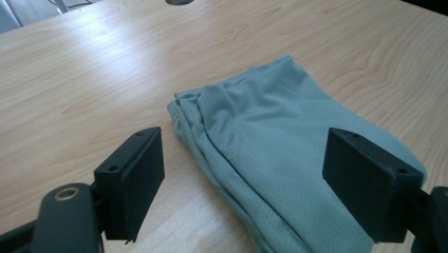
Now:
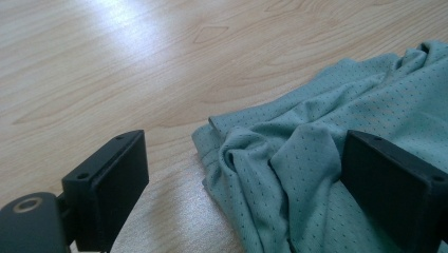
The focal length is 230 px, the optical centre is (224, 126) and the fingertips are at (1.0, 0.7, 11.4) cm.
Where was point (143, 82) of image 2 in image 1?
[138, 86]
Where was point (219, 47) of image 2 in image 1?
[184, 64]
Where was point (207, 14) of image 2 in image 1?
[177, 44]
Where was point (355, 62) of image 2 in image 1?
[255, 67]
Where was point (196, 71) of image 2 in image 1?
[170, 78]
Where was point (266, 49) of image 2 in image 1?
[213, 63]
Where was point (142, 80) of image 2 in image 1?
[138, 85]
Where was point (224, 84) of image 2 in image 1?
[187, 85]
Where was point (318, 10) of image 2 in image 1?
[247, 38]
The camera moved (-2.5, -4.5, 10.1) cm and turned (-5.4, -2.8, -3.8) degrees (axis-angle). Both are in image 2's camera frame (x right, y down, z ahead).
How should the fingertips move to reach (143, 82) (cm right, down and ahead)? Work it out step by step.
Same point in image 1: (138, 86)
Lens distortion: small
Corrected for the turn = (138, 86) rotated by (5.4, 2.8, 3.8) degrees = (152, 59)
Shift in y = 59 - 82 = -23 px
Pixels from centre = 59 - 126 = -67 px
Depth = (focal length * move down - pixels from centre * move ahead) / shift = (230 * (-4.5) - (-67) * 10.1) / (-23) = (-1035 - (-676.7)) / (-23) = -358.3 / (-23) = 15.6 cm
Right of the camera = (x - centre x) * depth / focal length = (143 - 224) * 15.6 / 230 = -5.5 cm
Down from the camera = (y - centre y) * depth / focal length = (82 - 126) * 15.6 / 230 = -3.0 cm
From the fingertips = (right, down, depth) - fingertips = (-5.5, -3.0, 15.6) - (1.0, 0.7, 11.4) = (-6.5, -3.7, 4.2) cm
If I closed now, would that point be between the fingertips? no
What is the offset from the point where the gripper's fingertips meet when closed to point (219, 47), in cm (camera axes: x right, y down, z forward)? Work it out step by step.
Same point in image 1: (184, 64)
Lens distortion: small
Corrected for the turn = (184, 64) rotated by (5.4, 2.8, 3.8) degrees = (199, 38)
Shift in x = 199 - 219 = -20 px
Pixels from centre = 199 - 224 = -25 px
Depth = (focal length * move right - pixels from centre * move ahead) / shift = (230 * (-2.5) - (-25) * 10.1) / (-20) = (-575 - (-252.5)) / (-20) = -322.5 / (-20) = 16.1 cm
Right of the camera = (x - centre x) * depth / focal length = (219 - 224) * 16.1 / 230 = -0.3 cm
Down from the camera = (y - centre y) * depth / focal length = (47 - 126) * 16.1 / 230 = -5.5 cm
From the fingertips = (right, down, depth) - fingertips = (-0.3, -5.5, 16.1) - (1.0, 0.7, 11.4) = (-1.3, -6.2, 4.7) cm
If I closed now, would that point be between the fingertips? no
